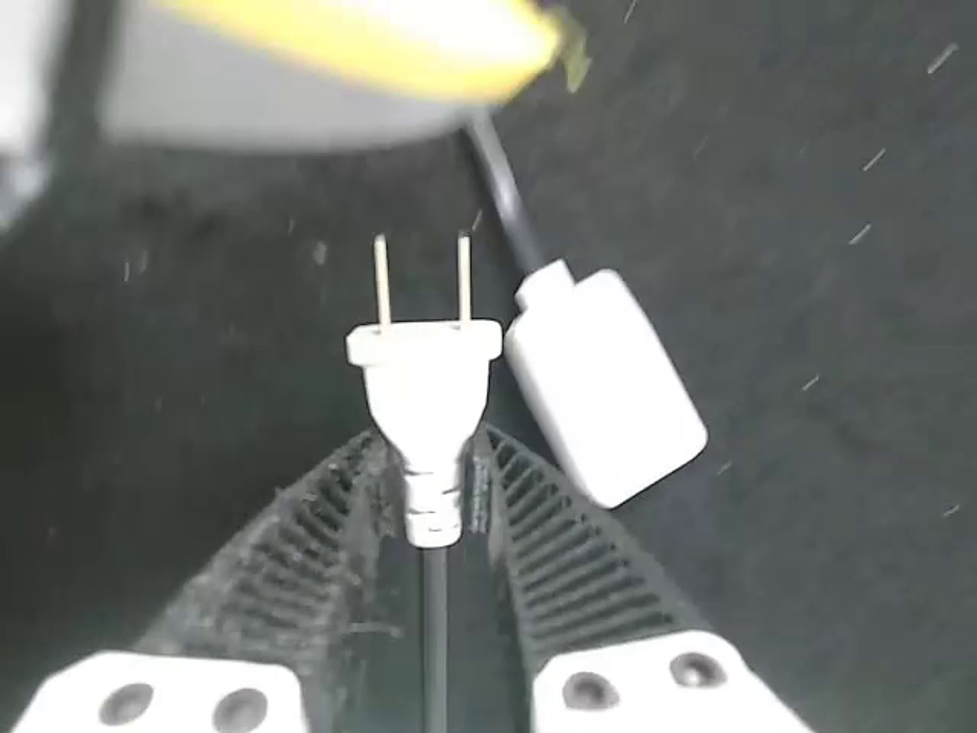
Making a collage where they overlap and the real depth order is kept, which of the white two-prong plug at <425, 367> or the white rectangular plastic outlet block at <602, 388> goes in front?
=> the white two-prong plug
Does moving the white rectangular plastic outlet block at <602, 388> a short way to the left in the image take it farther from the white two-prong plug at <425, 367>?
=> no
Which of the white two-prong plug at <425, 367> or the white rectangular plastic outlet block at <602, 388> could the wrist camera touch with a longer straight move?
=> the white rectangular plastic outlet block
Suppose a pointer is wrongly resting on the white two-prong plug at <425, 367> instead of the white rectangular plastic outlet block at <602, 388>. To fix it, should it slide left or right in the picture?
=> right
